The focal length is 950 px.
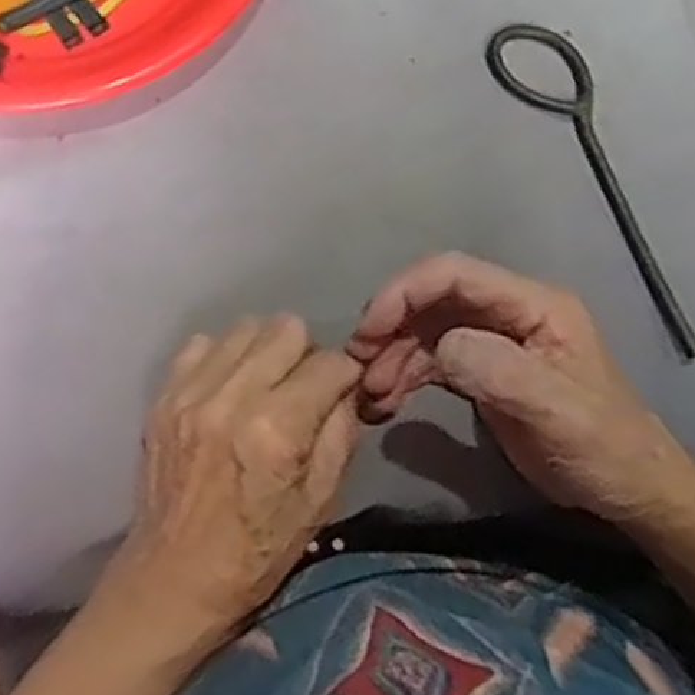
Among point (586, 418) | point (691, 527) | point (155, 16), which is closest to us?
point (586, 418)

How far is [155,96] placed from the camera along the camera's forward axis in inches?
17.71

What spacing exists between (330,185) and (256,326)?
0.299 ft

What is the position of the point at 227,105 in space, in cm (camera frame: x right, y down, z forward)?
(-5.8, -11.8, 45.4)

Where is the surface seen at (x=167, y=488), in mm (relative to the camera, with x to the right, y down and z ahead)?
(-72, 55, 378)

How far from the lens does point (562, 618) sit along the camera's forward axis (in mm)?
449

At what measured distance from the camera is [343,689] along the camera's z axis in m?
0.392

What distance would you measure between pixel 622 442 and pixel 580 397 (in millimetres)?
25

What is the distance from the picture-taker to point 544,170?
0.477 meters

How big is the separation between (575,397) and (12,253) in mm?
246

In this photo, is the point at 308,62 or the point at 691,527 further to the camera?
the point at 308,62

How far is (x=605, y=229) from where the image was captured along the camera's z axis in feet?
1.545

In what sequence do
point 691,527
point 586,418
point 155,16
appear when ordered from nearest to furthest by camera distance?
point 586,418, point 691,527, point 155,16

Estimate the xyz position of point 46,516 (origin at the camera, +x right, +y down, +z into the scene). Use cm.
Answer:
(-12.9, 7.2, 40.3)

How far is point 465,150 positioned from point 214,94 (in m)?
0.125

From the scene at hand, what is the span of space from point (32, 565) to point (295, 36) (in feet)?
0.919

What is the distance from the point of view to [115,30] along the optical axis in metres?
0.456

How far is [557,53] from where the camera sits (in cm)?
48.7

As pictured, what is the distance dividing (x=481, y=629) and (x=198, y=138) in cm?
24.7

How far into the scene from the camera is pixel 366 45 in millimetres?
477

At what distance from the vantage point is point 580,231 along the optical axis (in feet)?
1.549

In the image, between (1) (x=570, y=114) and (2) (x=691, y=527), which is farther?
(1) (x=570, y=114)
